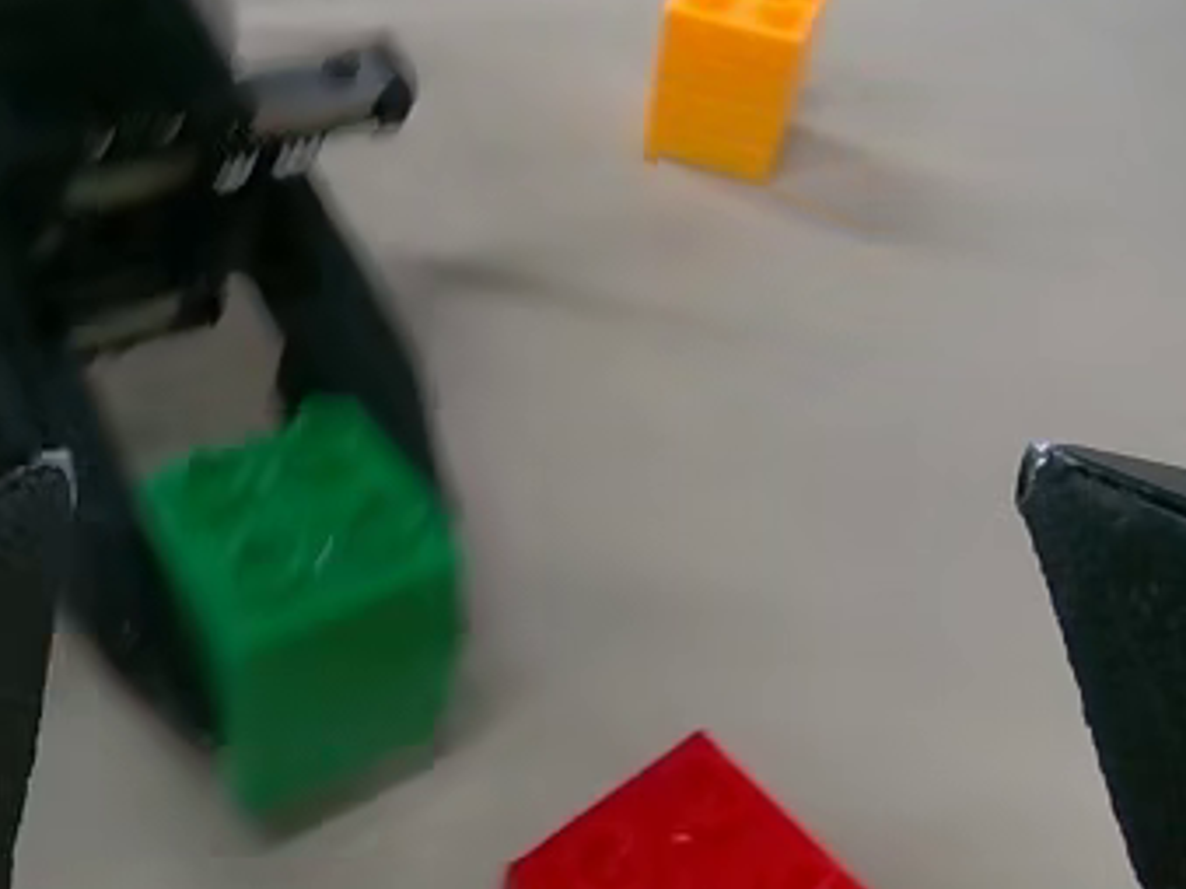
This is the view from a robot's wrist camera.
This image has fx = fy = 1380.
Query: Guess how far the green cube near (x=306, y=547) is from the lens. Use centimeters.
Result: 17.2 centimeters.
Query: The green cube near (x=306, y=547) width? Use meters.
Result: 0.034 meters.
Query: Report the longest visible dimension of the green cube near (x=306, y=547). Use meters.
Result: 0.047 meters.
